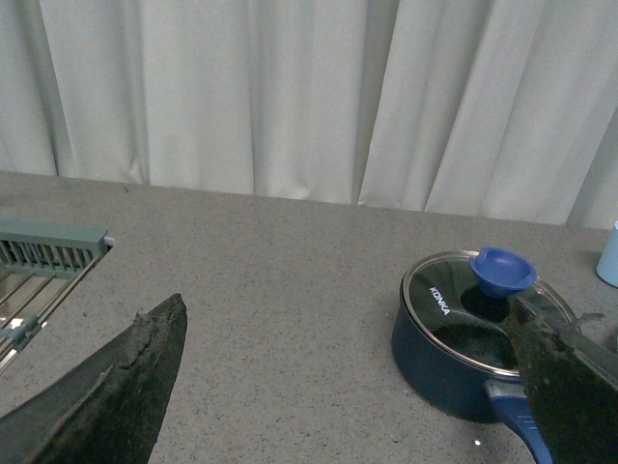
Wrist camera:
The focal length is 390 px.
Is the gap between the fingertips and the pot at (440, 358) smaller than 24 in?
yes

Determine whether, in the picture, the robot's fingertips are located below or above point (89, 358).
above

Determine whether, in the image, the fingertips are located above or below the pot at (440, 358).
above

